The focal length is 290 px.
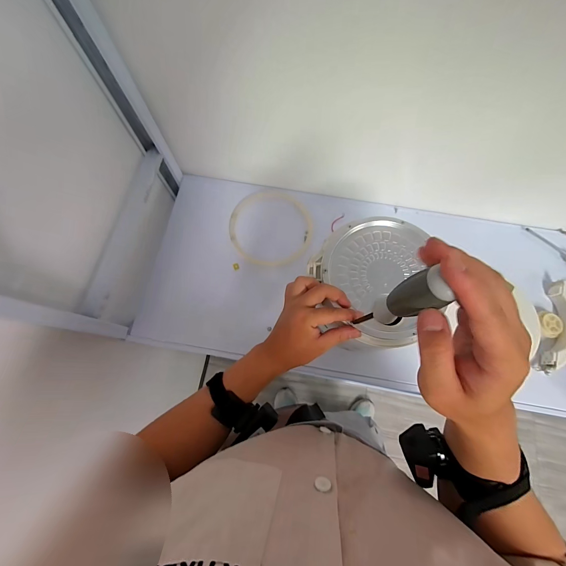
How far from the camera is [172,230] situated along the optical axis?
0.658 metres

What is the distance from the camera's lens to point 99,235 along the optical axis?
0.529m

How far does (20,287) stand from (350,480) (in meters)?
0.475

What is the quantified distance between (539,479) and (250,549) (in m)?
2.093

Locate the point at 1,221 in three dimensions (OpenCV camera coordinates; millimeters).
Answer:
(-340, -76, 351)

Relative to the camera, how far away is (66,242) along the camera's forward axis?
464 millimetres

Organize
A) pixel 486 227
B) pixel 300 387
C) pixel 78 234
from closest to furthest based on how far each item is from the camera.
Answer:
pixel 78 234
pixel 486 227
pixel 300 387

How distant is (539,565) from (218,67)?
81.7cm

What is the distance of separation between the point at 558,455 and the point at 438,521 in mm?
1854

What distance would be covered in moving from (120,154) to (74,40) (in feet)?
0.598

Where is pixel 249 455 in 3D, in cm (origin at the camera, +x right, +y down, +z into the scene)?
(-3.6, 18.5, 32.1)

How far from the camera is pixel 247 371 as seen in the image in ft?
1.307

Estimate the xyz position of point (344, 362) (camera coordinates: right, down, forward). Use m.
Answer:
(0.312, 0.391, 1.438)

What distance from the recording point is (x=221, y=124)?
611 mm

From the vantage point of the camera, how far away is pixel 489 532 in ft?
0.912

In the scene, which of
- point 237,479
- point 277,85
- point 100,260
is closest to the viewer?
point 237,479

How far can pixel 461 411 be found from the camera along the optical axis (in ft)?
0.681

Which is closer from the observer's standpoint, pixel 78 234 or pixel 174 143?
pixel 78 234

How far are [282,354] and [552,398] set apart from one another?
1.981ft

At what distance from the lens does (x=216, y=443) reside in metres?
0.381

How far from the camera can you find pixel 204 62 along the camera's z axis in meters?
0.518

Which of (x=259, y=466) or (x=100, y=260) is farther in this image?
(x=100, y=260)

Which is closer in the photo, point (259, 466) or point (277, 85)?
point (259, 466)
